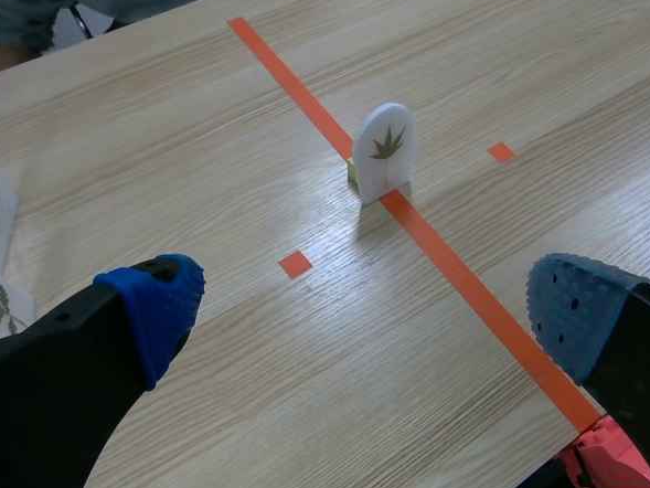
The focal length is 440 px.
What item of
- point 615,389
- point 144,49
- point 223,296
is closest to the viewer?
point 615,389

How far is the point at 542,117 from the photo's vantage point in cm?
41.3

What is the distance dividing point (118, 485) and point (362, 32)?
0.48 m

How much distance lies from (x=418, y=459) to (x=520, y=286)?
0.15m

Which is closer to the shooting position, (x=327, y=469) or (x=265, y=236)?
(x=327, y=469)

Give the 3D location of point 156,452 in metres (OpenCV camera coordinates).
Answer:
(-0.113, 0.139, 0.285)

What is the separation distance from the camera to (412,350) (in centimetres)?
30.9

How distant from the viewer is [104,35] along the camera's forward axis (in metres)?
0.52

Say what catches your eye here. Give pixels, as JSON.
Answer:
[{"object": "green block", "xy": [352, 170]}]

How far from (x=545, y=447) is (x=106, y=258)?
14.07 inches

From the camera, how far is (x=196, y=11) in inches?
20.83

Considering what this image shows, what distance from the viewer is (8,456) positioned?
0.06 metres

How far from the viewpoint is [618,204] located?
35.8cm

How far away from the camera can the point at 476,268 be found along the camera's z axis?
1.107 feet

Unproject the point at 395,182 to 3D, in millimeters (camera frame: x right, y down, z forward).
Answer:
(61, -52, 373)

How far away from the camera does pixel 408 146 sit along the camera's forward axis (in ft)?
1.13

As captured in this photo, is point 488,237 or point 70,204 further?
point 70,204

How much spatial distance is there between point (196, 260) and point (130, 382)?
27.4 centimetres
